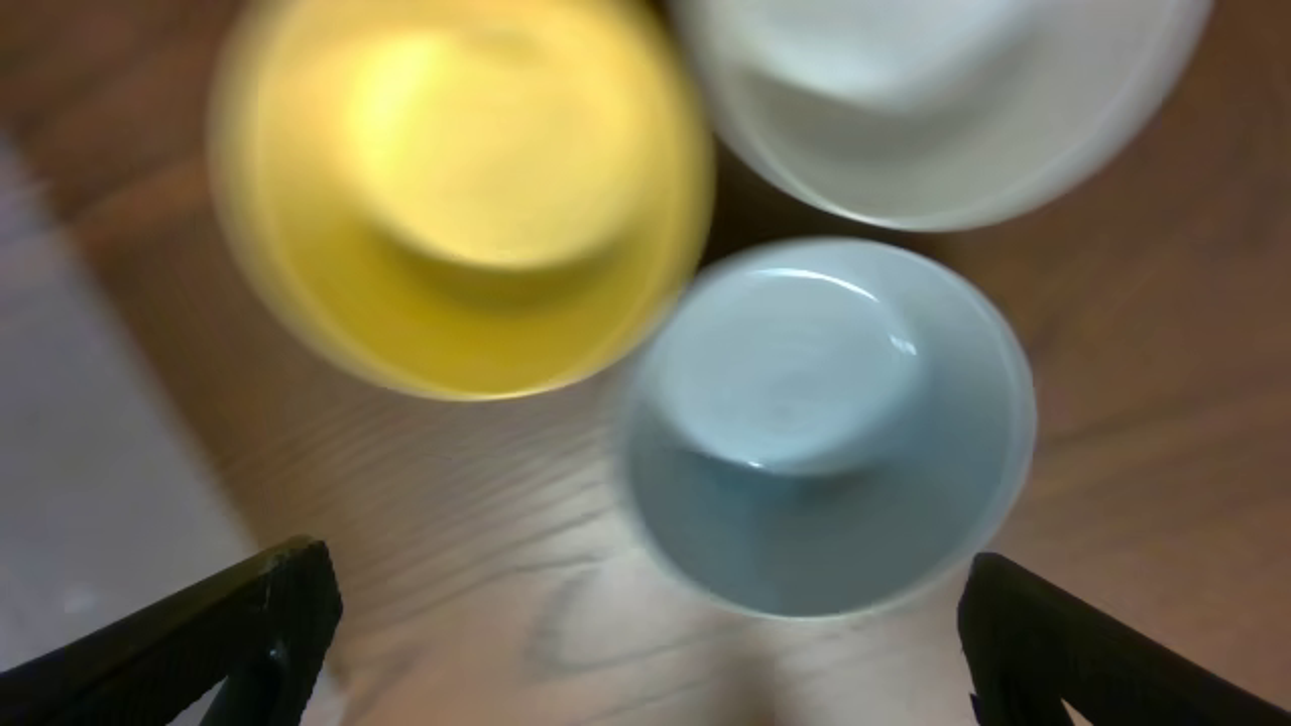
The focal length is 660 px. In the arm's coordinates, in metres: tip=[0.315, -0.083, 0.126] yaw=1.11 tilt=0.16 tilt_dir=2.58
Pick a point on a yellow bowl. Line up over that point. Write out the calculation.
Yellow bowl: pixel (464, 152)
Where the gripper would land: (635, 354)
Gap right in the image ≈ -0.055 m
Gap up in the image ≈ 0.068 m
Image right, in the arm's axes = (cos(yaw), sin(yaw)) = (cos(1.11), sin(1.11)) = (0.445, 0.896)
Image up, in the arm's axes = (-sin(yaw), cos(yaw)) = (-0.896, 0.445)
Move = gap right · image right + gap up · image up = -0.055 · (0.445, 0.896) + 0.068 · (-0.896, 0.445) = (-0.085, -0.019) m
New position = tip + move = (0.315, -0.083) + (-0.085, -0.019) = (0.230, -0.102) m
Distance to move = √((-0.085)² + (-0.019)²) = 0.087 m
Lined up already (within 0.02 m)? 0.087 ≥ 0.02, so no
